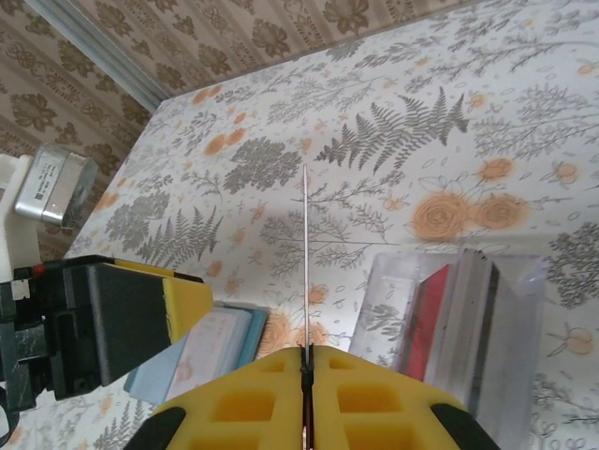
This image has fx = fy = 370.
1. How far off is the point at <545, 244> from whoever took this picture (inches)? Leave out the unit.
9.3
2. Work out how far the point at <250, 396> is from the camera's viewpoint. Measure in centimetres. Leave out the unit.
7.0
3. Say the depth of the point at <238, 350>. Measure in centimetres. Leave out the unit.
31.1
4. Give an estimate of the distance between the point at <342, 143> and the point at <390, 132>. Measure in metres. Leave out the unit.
0.055
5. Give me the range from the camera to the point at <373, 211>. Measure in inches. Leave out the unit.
12.8
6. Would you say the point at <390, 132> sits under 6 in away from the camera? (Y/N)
N.
